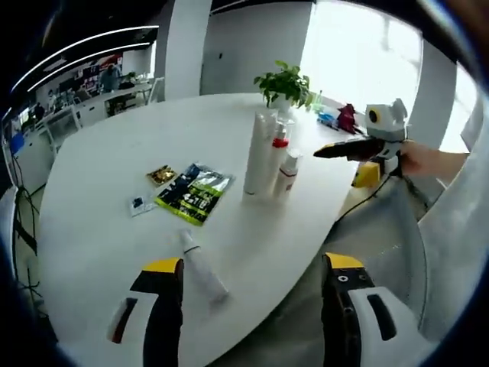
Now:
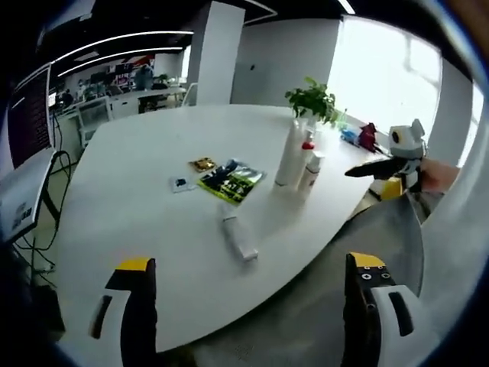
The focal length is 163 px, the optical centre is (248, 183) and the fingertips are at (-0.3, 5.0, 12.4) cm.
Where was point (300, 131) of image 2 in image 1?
[270, 125]
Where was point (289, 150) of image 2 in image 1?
[258, 151]
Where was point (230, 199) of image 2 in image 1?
[192, 218]
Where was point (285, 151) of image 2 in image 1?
[252, 153]
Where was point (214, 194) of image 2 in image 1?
[174, 214]
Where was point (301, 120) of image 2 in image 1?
[271, 111]
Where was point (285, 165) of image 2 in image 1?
[254, 170]
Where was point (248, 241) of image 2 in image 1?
[216, 274]
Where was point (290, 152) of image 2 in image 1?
[259, 154]
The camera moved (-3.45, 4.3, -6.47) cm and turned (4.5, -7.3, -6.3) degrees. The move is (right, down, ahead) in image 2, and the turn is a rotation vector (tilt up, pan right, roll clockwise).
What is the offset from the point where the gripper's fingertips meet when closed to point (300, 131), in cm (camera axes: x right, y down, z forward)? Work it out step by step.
Same point in image 1: (270, 125)
Lens distortion: too large to triangulate
Estimated depth ≈ 30.2 cm
Right of the camera ≈ 10.5 cm
Down from the camera ≈ -10.5 cm
Offset = (right, down, depth) - fingertips = (10.5, -10.5, 30.2) - (-0.3, 5.0, 12.4) = (10.8, -15.5, 17.8) cm
Would the fingertips close on that exact spot? no
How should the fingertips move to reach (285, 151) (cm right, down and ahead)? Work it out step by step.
Same point in image 1: (252, 153)
Lens distortion: too large to triangulate
Estimated depth ≈ 32.2 cm
Right of the camera ≈ 7.6 cm
Down from the camera ≈ -6.7 cm
Offset = (right, down, depth) - fingertips = (7.6, -6.7, 32.2) - (-0.3, 5.0, 12.4) = (7.9, -11.7, 19.8) cm
Would the fingertips close on that exact spot? no
